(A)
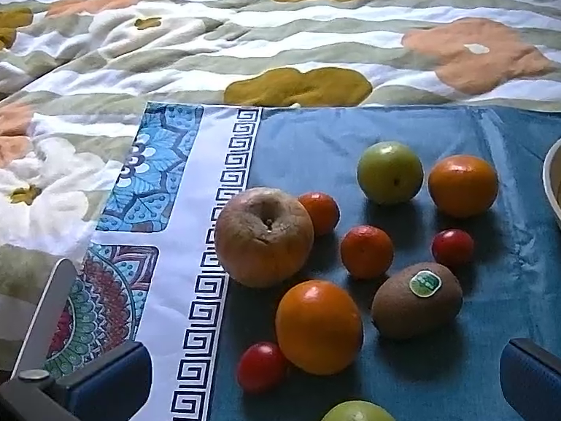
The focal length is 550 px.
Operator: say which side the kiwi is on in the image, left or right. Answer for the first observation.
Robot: right
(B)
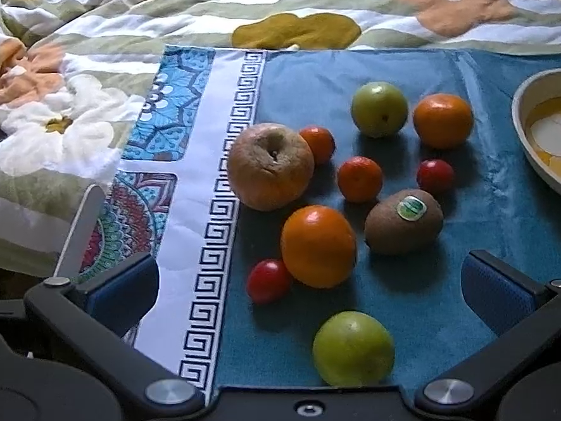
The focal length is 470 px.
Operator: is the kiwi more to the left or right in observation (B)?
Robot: right
